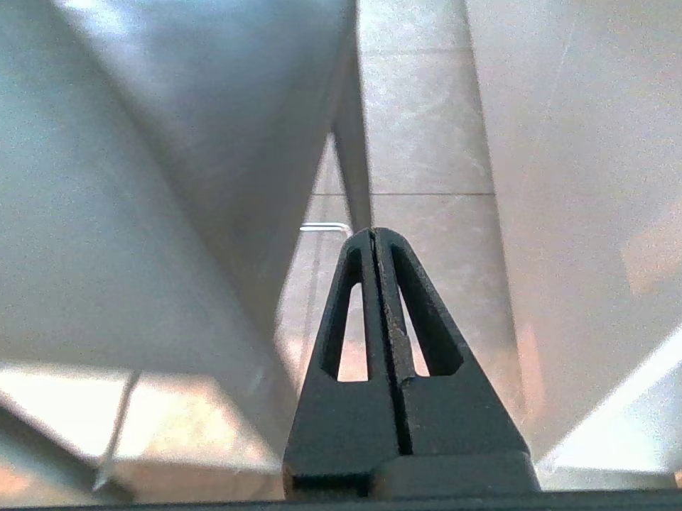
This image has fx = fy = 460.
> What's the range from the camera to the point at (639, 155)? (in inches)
14.6 in
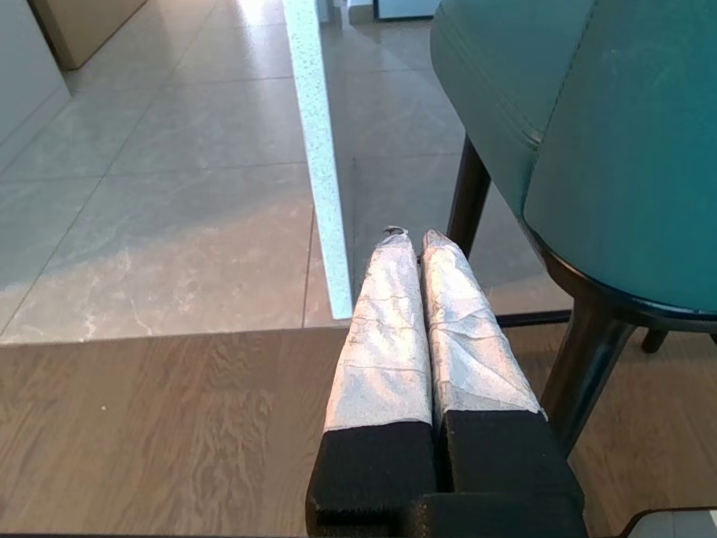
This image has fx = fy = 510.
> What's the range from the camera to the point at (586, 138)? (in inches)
8.8 in
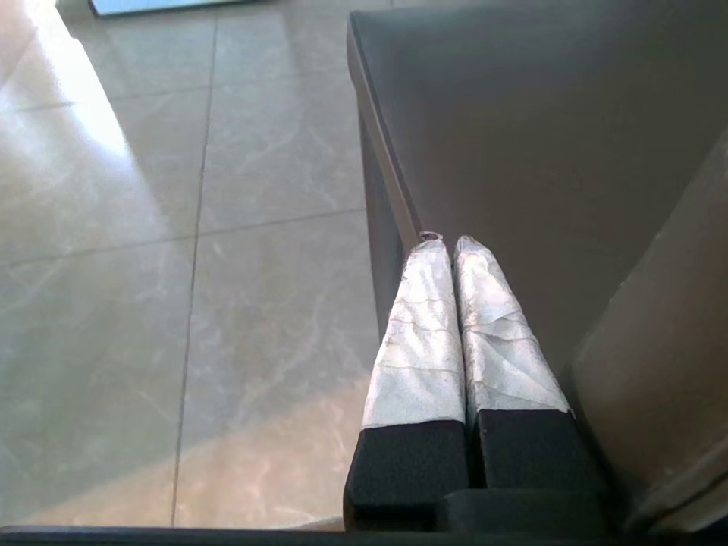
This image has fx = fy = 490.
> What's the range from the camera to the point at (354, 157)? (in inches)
46.7 in
